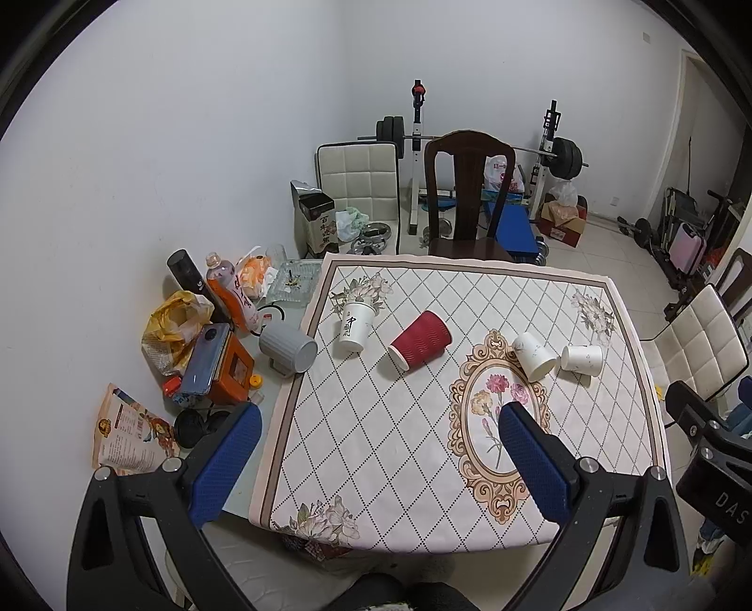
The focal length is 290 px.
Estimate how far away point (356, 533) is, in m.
0.387
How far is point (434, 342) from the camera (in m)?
0.549
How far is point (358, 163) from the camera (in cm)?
127.9
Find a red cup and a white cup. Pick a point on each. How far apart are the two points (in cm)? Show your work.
Red cup: pixel (424, 340), depth ≈ 54.6 cm
White cup: pixel (536, 359), depth ≈ 50.0 cm
Difference in the image plane ≈ 22.5 cm
Depth difference = 54.6 - 50.0 = 4.6 cm
Straight-line distance = sqrt(difference in the image plane^2 + depth difference^2) = sqrt(22.5^2 + 4.6^2) = 23.0 cm
